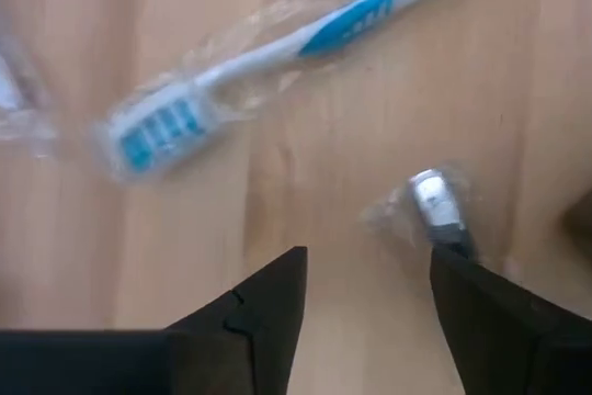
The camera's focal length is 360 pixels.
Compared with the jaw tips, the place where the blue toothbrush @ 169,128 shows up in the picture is higher.
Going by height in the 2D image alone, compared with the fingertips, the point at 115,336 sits lower.
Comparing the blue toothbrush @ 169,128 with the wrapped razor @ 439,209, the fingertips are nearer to the wrapped razor.
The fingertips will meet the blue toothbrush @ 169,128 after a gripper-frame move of 0.064 m to the left, 0.038 m up and 0.014 m forward.
